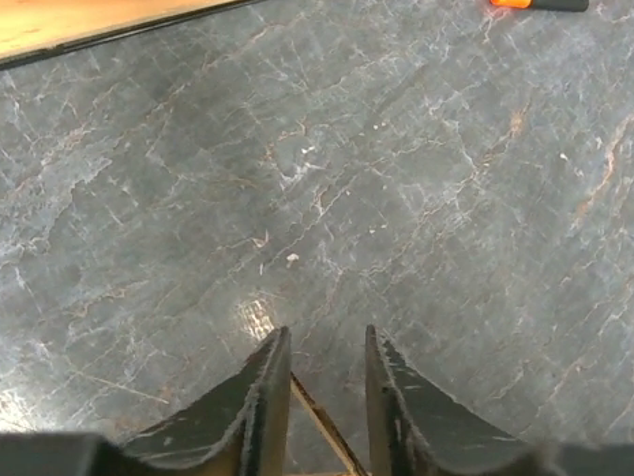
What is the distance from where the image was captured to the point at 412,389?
96 mm

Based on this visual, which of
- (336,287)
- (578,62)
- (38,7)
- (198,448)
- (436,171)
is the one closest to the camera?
(198,448)

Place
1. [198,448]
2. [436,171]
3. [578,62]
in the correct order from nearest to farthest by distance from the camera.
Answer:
[198,448]
[436,171]
[578,62]

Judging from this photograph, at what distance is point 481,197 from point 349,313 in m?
0.15

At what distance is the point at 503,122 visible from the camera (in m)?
0.44

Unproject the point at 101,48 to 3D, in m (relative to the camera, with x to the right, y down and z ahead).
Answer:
(-0.130, -0.115, 0.333)

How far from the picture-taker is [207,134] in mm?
352

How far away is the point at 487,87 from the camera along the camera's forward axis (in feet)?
1.44

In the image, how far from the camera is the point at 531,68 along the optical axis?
1.504 ft

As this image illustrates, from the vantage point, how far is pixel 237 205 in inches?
13.99

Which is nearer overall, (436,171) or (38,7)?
(38,7)

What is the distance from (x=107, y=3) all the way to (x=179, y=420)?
30.8 cm

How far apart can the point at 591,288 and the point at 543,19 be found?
239 mm

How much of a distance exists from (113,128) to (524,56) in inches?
13.26

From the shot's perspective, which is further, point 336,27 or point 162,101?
point 336,27

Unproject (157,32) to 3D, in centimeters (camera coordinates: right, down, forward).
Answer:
(-10.0, -12.9, 34.6)

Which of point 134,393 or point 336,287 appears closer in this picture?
point 134,393

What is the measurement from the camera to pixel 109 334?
1.048 ft

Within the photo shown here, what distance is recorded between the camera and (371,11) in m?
0.41

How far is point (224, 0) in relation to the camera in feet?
1.16

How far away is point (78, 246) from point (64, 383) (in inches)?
3.17

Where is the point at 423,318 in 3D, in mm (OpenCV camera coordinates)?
(80, 61, 399)

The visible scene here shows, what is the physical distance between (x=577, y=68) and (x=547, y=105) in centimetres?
5.3
